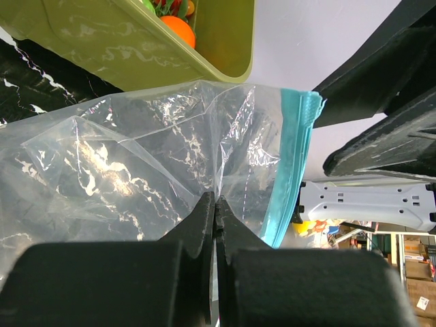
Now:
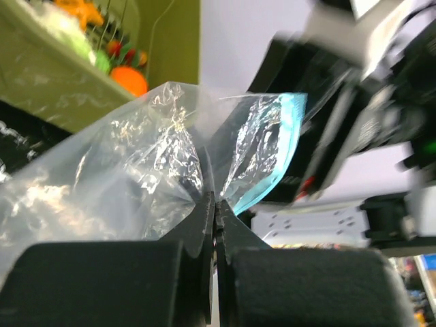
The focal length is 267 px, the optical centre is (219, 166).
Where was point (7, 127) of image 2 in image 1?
[54, 82]
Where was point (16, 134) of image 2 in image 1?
[63, 88]
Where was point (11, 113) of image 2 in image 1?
[57, 65]
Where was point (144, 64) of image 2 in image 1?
[191, 15]
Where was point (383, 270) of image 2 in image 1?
on the gripper
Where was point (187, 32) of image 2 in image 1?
out of view
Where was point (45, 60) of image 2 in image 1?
[90, 3]
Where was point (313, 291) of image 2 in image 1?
on the gripper
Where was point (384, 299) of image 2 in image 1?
on the gripper
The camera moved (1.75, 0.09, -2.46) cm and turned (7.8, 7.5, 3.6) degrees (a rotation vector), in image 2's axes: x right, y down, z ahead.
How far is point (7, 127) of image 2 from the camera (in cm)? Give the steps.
Match in image 1: (54, 82)
Lens distortion: small
Without the rotation = (54, 82) rotated by (-7.8, -7.5, -3.6) degrees = (3, 127)
Disparity in x = 3 − 7 = -4 px, too small to triangulate
Estimated depth ≈ 31.6 cm
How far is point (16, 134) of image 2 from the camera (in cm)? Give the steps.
Match in image 1: (63, 88)
Lens distortion: small
Without the rotation = (63, 88) rotated by (-7.8, -7.5, -3.6) degrees = (14, 132)
Disparity in x = 14 − 16 = -2 px, too small to triangulate
Estimated depth ≈ 32.3 cm
